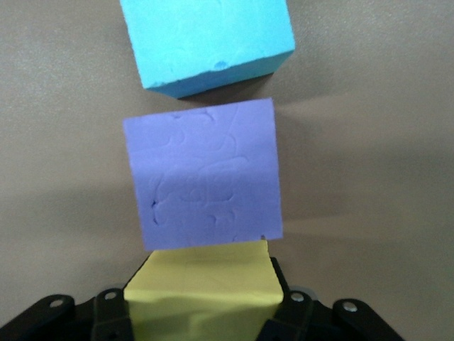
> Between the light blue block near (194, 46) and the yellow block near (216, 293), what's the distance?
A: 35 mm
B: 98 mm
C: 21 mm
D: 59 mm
B: 98 mm
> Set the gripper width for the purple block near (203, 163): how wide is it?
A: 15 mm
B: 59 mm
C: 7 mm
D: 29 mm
B: 59 mm
